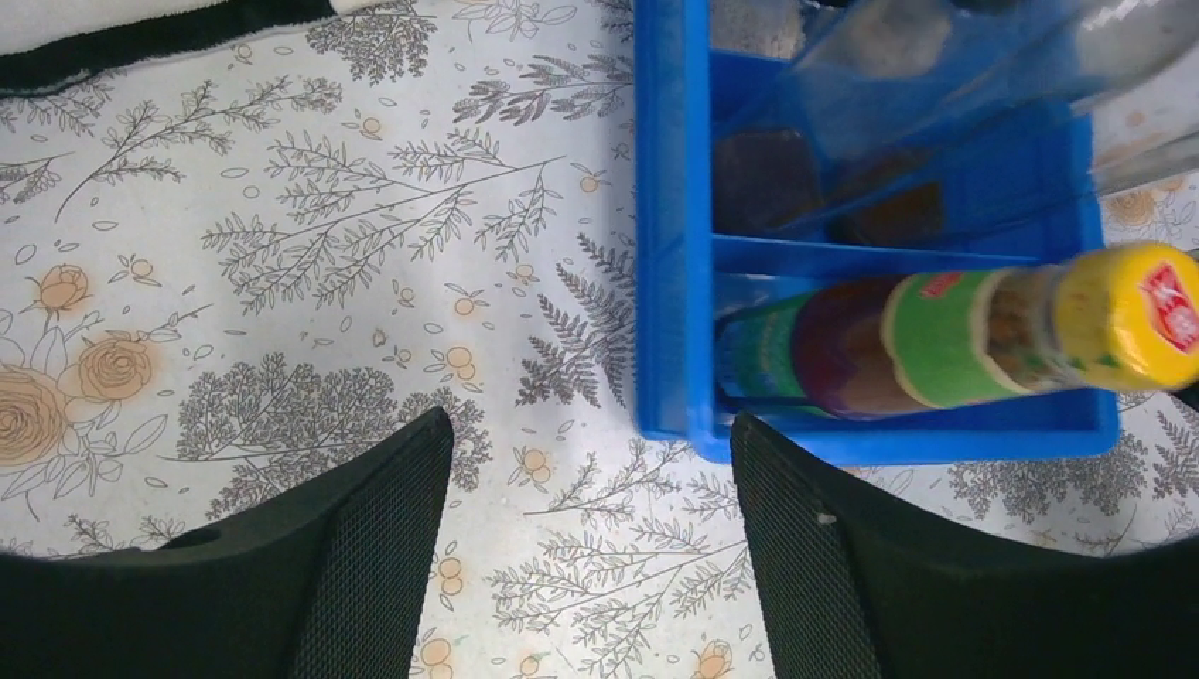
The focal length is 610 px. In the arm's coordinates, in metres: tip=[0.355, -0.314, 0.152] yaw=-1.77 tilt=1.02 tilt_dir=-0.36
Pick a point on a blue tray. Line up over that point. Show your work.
Blue tray: pixel (946, 437)
Going straight down, the gripper lands at: (523, 422)
Offset right in the image ≈ 0.155 m
Offset up in the image ≈ -0.005 m
Image right, in the arm's axes = (cos(yaw), sin(yaw)) = (cos(-1.77), sin(-1.77)) = (-0.198, -0.980)
Image up, in the arm's axes = (-sin(yaw), cos(yaw)) = (0.980, -0.198)
Move = offset right × image right + offset up × image up = 0.155 × (-0.198, -0.980) + (-0.005) × (0.980, -0.198) = (-0.036, -0.151) m
Goal = tip + move = (0.355, -0.314) + (-0.036, -0.151) = (0.319, -0.465) m
Distance to move = √((-0.036)² + (-0.151)²) = 0.155 m
Lined up before moving (within 0.02 m)? 0.155 ≥ 0.02, so no
